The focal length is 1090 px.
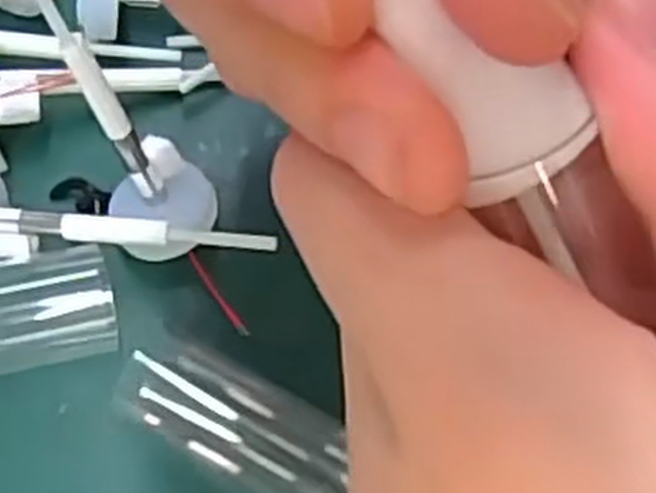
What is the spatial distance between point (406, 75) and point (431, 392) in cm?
3.1

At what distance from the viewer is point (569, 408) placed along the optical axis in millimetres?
98

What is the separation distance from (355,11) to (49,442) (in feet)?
0.420

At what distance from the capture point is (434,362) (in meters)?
0.106

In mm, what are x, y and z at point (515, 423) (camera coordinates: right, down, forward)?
(16, 15, 100)

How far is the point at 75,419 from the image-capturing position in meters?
0.205

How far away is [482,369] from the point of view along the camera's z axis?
0.102 metres

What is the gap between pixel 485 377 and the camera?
0.334 ft

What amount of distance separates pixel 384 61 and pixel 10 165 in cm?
13.6

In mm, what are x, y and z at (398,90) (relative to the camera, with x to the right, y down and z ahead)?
(7, -15, 107)

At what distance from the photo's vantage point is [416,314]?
108 millimetres

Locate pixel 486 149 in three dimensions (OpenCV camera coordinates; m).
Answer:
(0.016, -0.010, 0.111)

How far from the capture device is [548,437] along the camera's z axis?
3.86 inches

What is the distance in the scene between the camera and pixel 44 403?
20.5 cm

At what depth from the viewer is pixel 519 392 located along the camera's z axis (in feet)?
0.328
